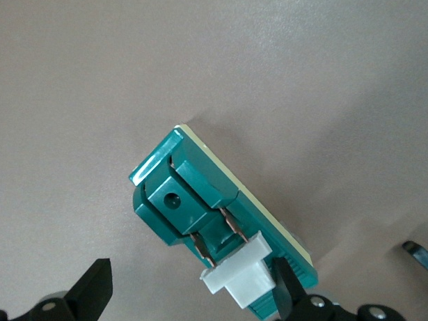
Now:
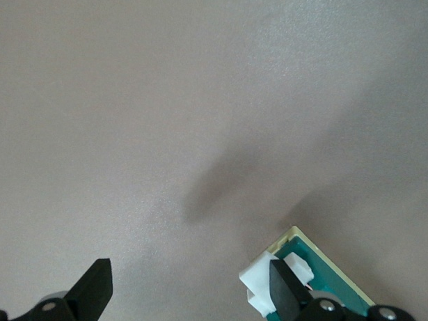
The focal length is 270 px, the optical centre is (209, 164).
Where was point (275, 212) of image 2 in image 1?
[165, 111]
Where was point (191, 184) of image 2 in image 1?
[79, 82]
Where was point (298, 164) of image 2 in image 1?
[187, 56]
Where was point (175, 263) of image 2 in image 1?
[66, 172]
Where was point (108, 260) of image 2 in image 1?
on the gripper
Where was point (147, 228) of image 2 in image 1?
[37, 133]
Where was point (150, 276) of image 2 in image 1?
[42, 188]
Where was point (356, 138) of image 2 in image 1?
[245, 25]
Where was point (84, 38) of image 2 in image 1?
out of view
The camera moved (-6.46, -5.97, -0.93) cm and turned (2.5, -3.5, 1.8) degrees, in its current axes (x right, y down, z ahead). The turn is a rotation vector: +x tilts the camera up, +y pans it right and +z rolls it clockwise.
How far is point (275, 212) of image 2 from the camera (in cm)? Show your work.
In image 1: (165, 111)
Lens distortion: small
With the camera's turn undone = (165, 111) rotated by (-2.5, 3.5, -1.8) degrees = (181, 125)
Shift in x = 181 - 275 = -94 px
Pixels from centre = 181 - 209 = -28 px
Depth = (focal length * move right - pixels from centre * move ahead) / shift = (270 * (-6.46) - (-28) * (-0.93)) / (-94) = (-1744.2 - 26.04) / (-94) = -1770.24 / (-94) = 18.8 cm
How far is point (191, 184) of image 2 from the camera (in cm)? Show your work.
In image 1: (79, 82)
Lens distortion: small
With the camera's turn undone = (79, 82) rotated by (-2.5, 3.5, -1.8) degrees = (98, 100)
Shift in x = 98 - 191 = -93 px
Pixels from centre = 98 - 209 = -111 px
Depth = (focal length * move right - pixels from centre * move ahead) / shift = (270 * (-6.46) - (-111) * (-0.93)) / (-93) = (-1744.2 - 103.23) / (-93) = -1847.43 / (-93) = 19.9 cm
